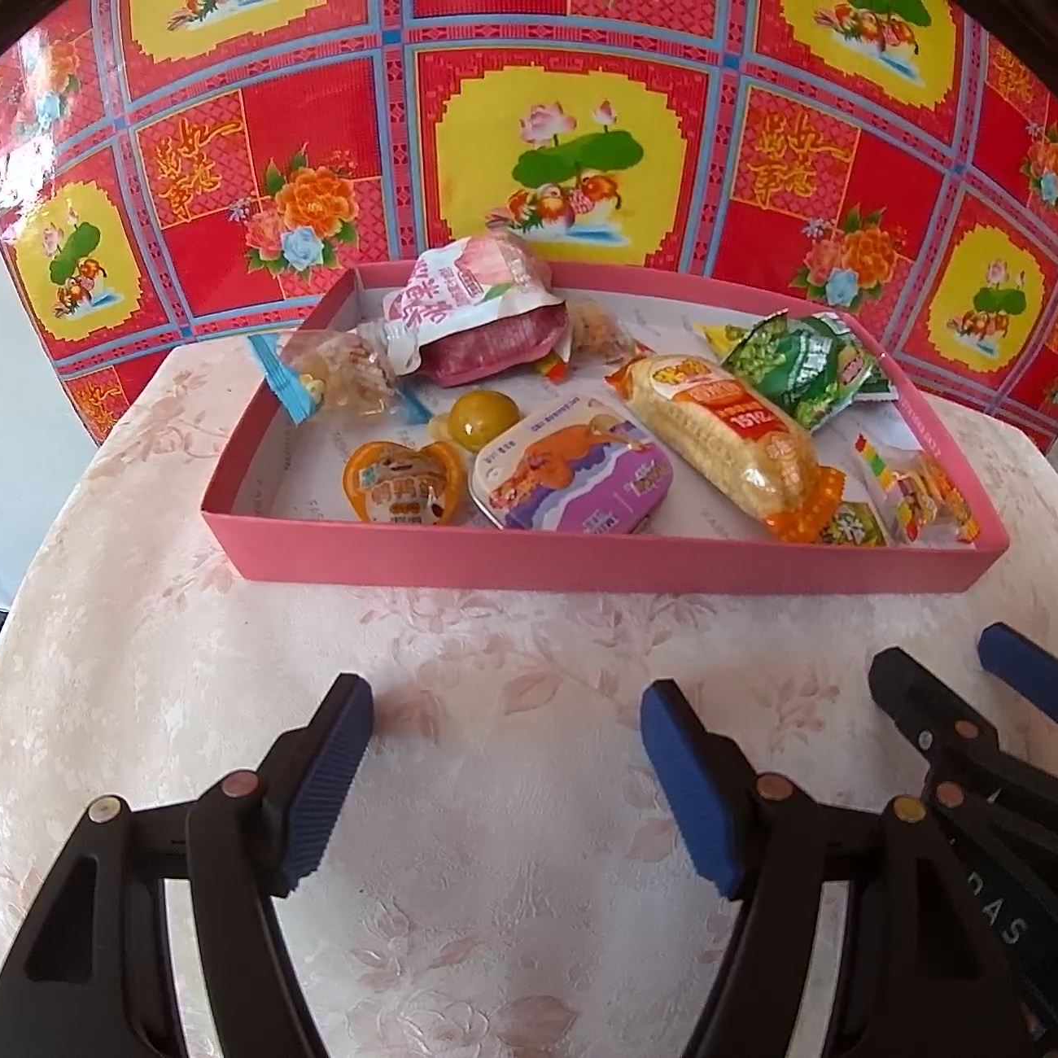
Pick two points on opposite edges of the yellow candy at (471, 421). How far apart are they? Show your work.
Actual span ≈ 2.4 cm
Edges: (451, 437), (506, 396)
Span in pixels = √((506 - 451)² + (437 - 396)²) = 69 px
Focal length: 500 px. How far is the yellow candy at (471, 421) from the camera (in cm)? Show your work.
Distance from the camera = focal length · actual span / span in pixels = 500 · 2.4 / 69 = 17.4 cm
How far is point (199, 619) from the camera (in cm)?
13.3
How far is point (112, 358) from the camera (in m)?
0.240
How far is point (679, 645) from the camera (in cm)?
13.1
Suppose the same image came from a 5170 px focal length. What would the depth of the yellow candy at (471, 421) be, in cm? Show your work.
Distance from the camera = focal length · actual span / span in pixels = 5170 · 2.4 / 69 = 179.8 cm
